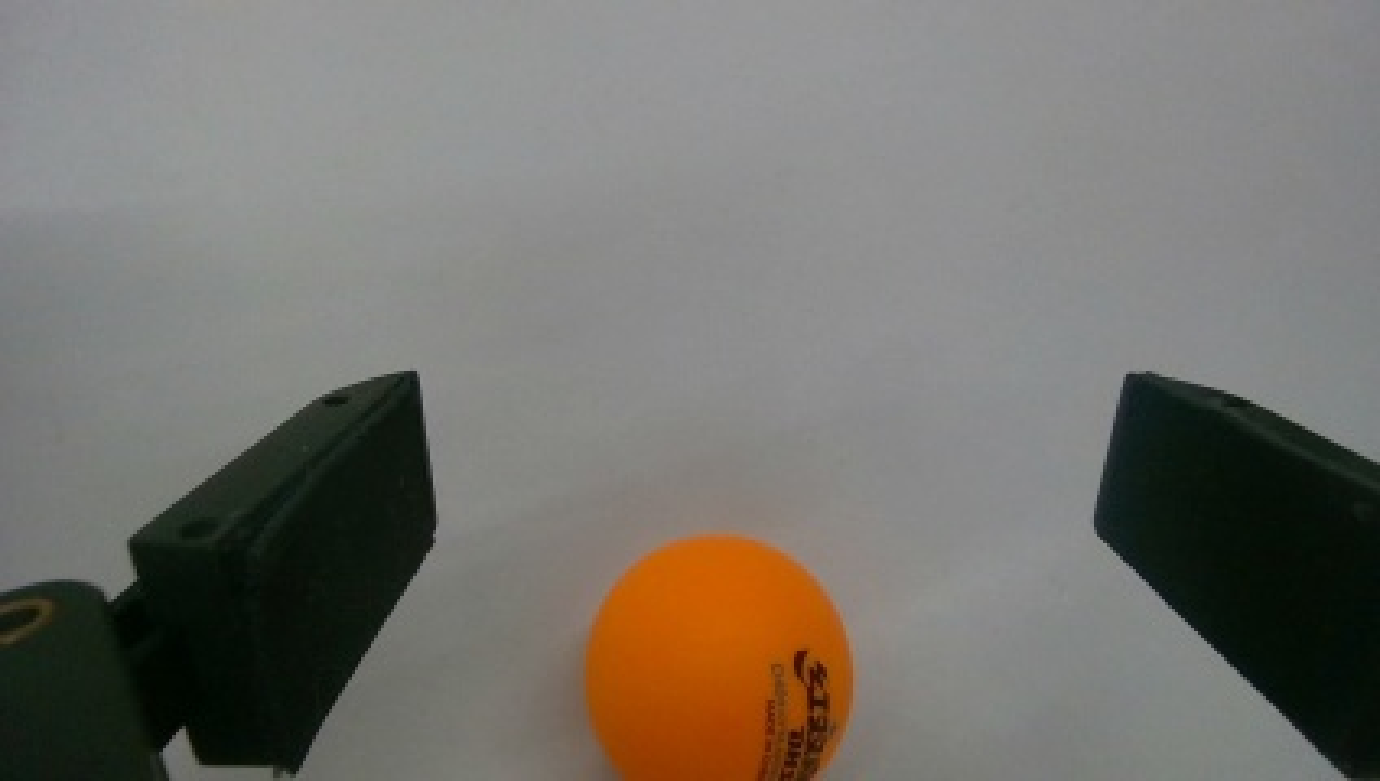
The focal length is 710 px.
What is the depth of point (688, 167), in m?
0.19
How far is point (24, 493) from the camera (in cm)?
12.4
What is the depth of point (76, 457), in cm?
12.8
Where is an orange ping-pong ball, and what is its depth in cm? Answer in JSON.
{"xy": [720, 662], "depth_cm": 9.1}
